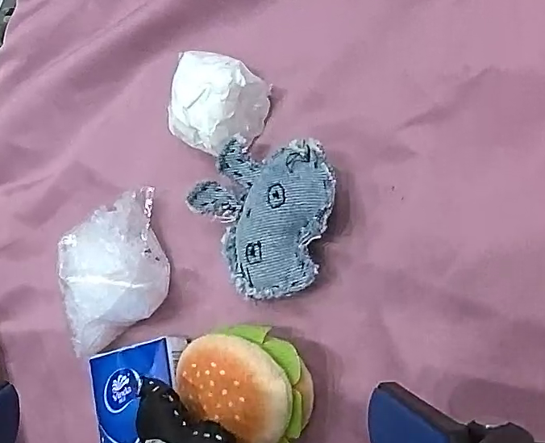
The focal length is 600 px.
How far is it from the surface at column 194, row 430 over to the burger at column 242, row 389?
0.9 inches

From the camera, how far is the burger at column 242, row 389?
7.8 inches

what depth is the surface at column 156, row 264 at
10.3 inches

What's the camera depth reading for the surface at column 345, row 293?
8.7 inches

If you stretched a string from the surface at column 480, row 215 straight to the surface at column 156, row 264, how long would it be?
5.5 inches

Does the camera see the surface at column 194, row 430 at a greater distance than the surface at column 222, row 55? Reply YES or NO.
NO

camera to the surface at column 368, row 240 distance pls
8.6 inches

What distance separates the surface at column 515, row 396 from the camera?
6.9 inches

